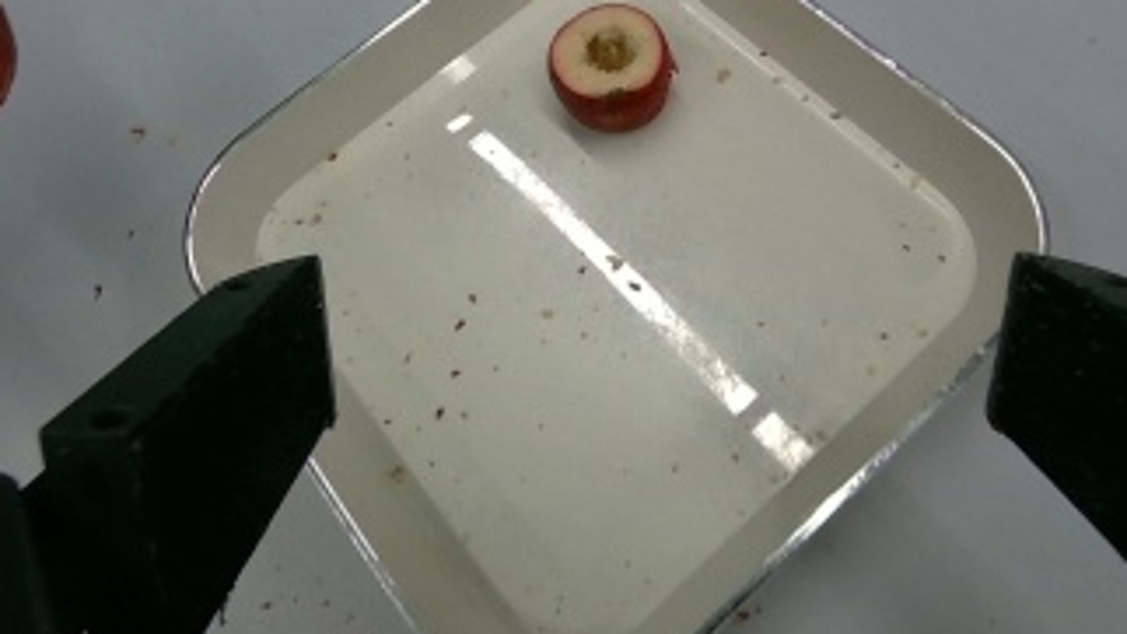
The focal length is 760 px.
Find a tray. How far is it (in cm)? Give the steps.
Pixel: (659, 313)
Opposite edges: (340, 515), (840, 29)
Apparent size = √((840 − 340)² + (515 − 29)²) = 697 px
Physical size ≈ 15.1 cm
Distance = focal length × physical size / apparent size = 760 × 15.1 / 697 = 16.5 cm
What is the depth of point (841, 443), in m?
0.152
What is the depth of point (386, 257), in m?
0.185
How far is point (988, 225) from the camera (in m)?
0.164
